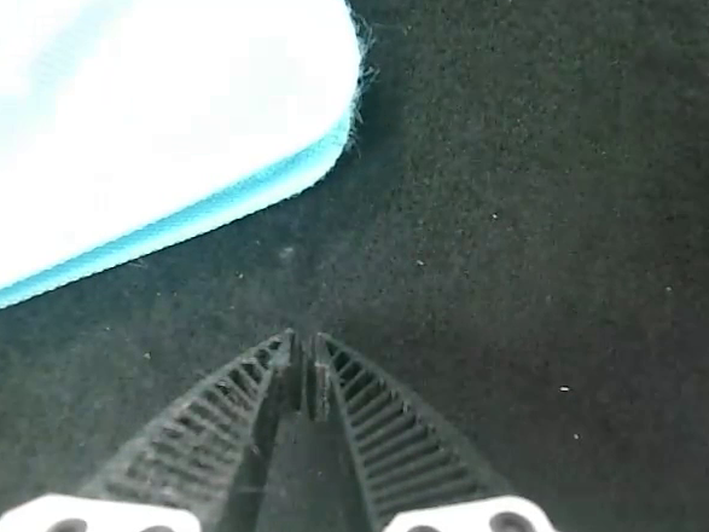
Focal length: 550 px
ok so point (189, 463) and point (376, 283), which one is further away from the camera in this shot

point (376, 283)

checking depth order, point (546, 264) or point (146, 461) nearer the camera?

point (146, 461)

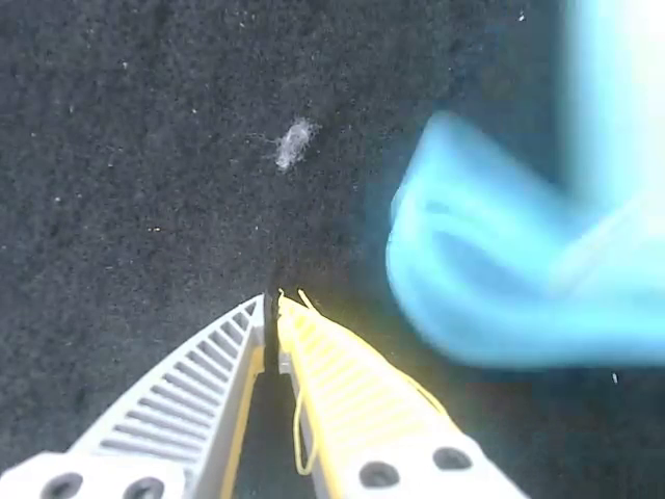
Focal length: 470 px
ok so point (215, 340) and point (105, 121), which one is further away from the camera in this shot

point (105, 121)

